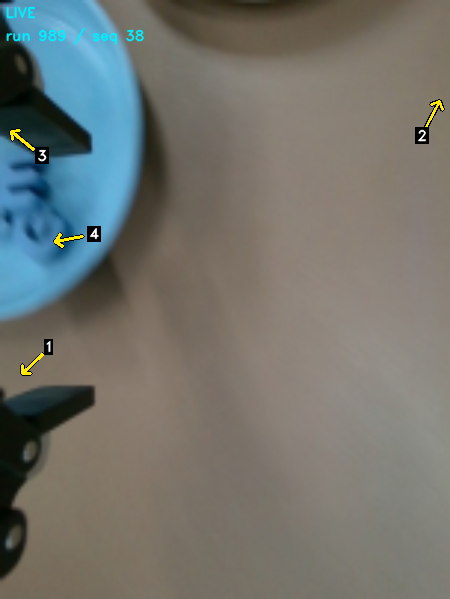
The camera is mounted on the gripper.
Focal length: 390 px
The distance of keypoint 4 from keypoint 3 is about 10.0 cm.
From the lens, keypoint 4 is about 21.9 cm away.
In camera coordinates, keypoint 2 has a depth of 19.0 cm.
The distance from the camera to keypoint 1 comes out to 24.1 cm.
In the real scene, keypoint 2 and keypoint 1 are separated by 27.5 cm, point to point.
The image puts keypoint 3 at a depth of 12.5 cm.
